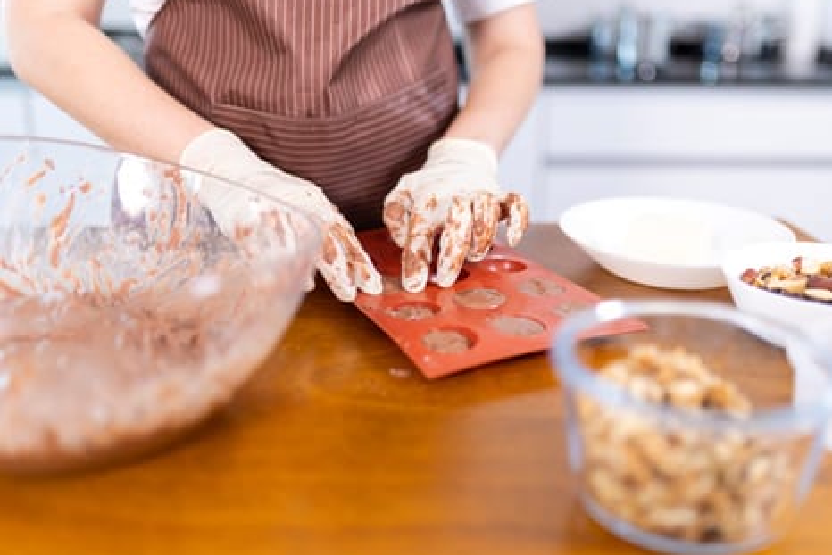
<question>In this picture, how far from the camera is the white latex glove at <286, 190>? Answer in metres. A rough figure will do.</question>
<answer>Around 1.07 m</answer>
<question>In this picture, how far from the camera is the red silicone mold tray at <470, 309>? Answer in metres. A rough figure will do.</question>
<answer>Around 0.98 m</answer>
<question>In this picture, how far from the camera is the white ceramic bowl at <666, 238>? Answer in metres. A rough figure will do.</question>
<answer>Around 1.16 m</answer>
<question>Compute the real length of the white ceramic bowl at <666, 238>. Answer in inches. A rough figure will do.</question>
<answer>Around 8 in</answer>
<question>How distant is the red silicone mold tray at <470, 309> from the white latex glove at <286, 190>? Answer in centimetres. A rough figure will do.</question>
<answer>Around 20 cm</answer>
